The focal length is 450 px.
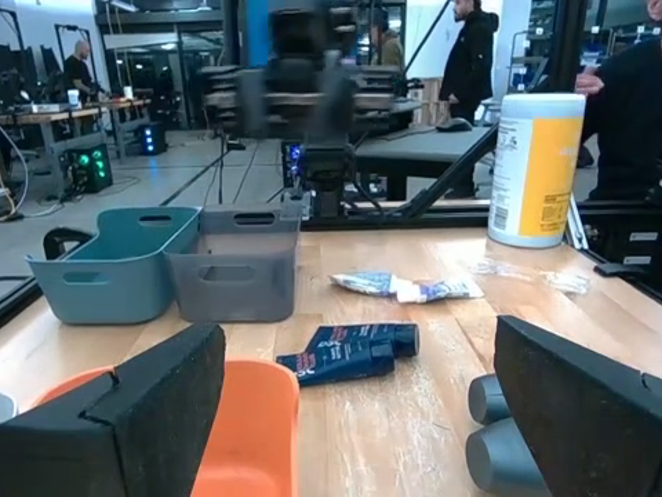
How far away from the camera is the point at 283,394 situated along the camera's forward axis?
0.27 metres

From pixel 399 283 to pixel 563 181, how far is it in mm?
289

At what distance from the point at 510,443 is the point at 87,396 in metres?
0.26

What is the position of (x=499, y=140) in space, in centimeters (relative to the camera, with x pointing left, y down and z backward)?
(-24.6, -15.8, -66.2)

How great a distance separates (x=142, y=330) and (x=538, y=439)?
451mm

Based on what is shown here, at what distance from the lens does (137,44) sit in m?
4.60

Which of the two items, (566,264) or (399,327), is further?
(566,264)

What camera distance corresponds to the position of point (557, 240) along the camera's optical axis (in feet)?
2.22

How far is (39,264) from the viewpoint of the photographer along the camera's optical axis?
17.28 inches

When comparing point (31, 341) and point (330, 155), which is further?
point (330, 155)

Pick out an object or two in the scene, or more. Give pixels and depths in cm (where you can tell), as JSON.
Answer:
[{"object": "teal bin", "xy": [120, 256]}, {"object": "dark grey bin", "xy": [236, 262], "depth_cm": 44.4}]

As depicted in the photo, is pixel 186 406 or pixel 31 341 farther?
pixel 31 341

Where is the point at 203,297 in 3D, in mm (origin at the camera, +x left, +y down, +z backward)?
(135, 51, -465)

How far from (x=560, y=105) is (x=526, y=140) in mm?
58

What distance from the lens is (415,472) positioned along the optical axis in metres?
0.29

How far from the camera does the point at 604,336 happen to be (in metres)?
0.44

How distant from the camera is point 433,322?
0.47 m

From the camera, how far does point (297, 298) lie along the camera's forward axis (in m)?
0.53
